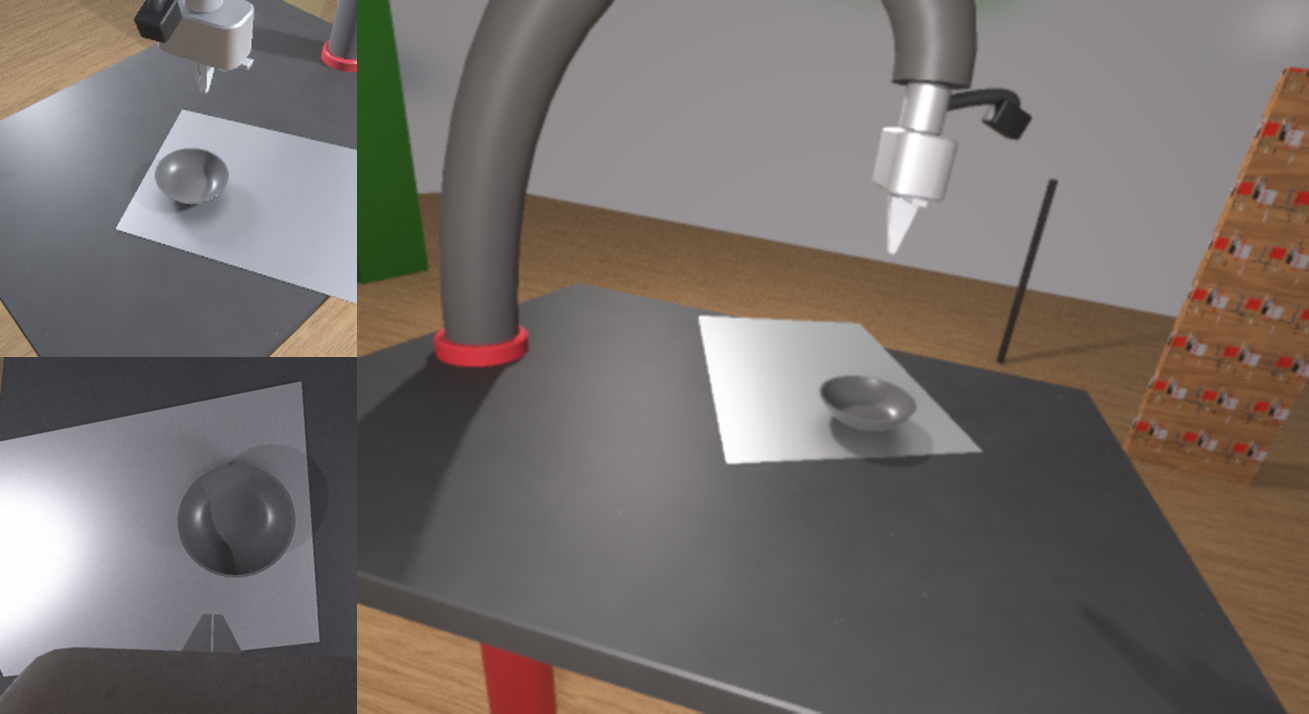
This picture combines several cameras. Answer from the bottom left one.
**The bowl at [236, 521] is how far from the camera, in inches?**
12.3 in

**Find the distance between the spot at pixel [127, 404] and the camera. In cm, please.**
29.9 cm

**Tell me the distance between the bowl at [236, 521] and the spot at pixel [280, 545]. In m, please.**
0.050 m

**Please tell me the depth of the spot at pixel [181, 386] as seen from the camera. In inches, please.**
11.3 in

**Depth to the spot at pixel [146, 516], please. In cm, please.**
32.8 cm

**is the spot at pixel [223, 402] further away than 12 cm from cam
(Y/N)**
Y

